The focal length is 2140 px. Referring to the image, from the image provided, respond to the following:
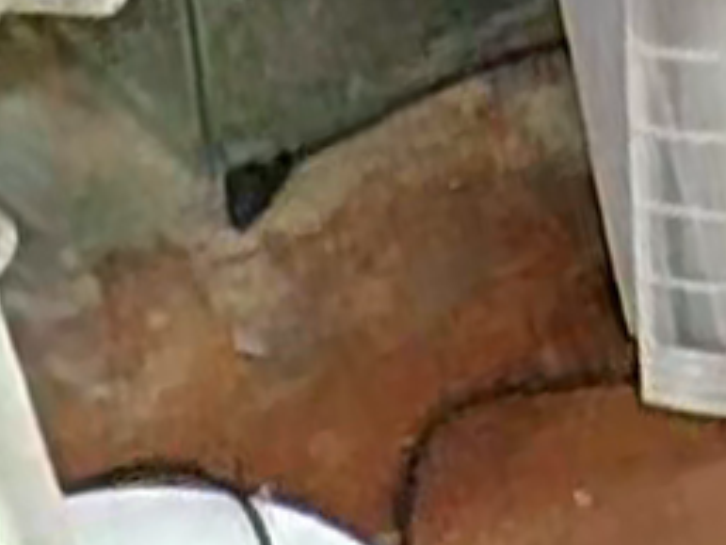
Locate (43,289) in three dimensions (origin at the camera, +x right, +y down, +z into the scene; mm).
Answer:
(-152, 8, 1062)

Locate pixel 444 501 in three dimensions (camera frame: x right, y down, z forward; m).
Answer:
(0.038, 0.106, 0.997)

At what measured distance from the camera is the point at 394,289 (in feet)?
3.40

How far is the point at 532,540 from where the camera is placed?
99.3 cm

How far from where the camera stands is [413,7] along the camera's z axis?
116.0cm

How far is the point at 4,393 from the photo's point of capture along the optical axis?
0.68 metres

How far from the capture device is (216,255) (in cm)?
107.2

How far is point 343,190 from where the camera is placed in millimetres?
1090

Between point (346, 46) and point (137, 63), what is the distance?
115mm

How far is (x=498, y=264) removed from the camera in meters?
1.03

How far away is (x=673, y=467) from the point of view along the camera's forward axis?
1.00m

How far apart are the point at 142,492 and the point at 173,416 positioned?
0.285ft

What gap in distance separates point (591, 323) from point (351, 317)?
115 mm

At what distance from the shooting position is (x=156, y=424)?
39.68 inches

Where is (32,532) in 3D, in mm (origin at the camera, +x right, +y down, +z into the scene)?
(-104, 83, 707)

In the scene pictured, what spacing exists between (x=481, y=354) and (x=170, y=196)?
18.9 cm
